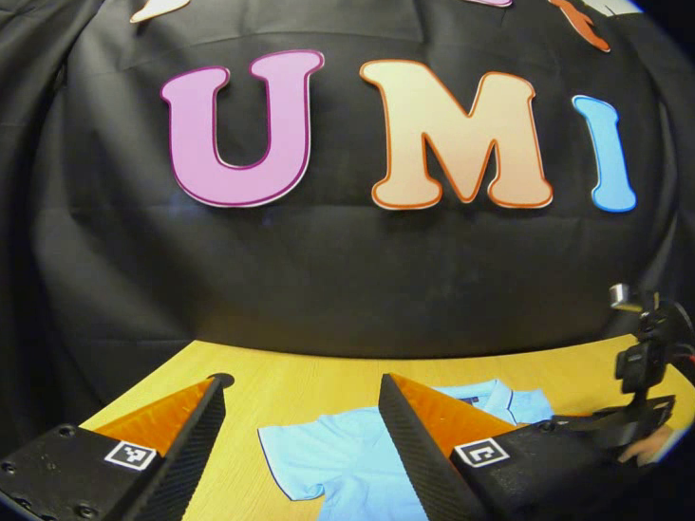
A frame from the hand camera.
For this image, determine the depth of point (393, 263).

Roughly 49.3 centimeters.

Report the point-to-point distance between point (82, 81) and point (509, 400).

Roughly 115.6 centimeters.

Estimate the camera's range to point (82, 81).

Roughly 38.7 centimeters.

